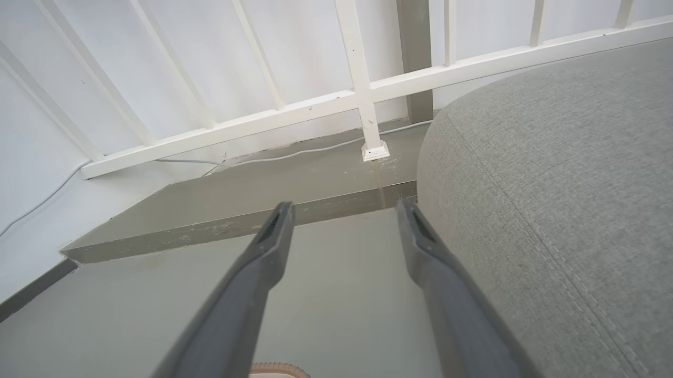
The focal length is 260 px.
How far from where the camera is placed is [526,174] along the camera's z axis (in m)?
0.185

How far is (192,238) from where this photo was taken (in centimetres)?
71.0

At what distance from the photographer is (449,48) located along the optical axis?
0.535 meters

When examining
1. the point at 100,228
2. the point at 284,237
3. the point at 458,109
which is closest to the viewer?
the point at 284,237

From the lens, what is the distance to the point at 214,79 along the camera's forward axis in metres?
0.811

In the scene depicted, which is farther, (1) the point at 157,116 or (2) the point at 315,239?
(1) the point at 157,116

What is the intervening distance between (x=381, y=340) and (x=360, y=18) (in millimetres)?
783

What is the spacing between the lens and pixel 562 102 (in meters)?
0.210

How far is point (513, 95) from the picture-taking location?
24.8 cm

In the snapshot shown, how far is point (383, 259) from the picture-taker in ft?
1.734

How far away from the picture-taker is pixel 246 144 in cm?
92.4

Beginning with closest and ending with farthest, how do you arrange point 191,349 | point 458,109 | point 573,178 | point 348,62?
point 191,349 → point 573,178 → point 458,109 → point 348,62

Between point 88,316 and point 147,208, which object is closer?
point 88,316

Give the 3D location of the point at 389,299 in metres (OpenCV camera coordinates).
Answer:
(0.097, 0.198, 0.461)

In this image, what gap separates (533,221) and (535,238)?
12 mm

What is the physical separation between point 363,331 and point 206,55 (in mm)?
852

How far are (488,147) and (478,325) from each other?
20.5 centimetres

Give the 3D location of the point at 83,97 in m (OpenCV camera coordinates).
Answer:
(-0.700, -0.255, 0.680)

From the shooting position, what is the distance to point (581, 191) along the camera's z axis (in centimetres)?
15.3

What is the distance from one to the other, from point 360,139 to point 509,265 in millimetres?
650

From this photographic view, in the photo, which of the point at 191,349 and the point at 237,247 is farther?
the point at 237,247

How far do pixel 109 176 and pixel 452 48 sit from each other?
40.28 inches

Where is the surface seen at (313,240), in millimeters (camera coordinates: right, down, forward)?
(-53, 123, 619)
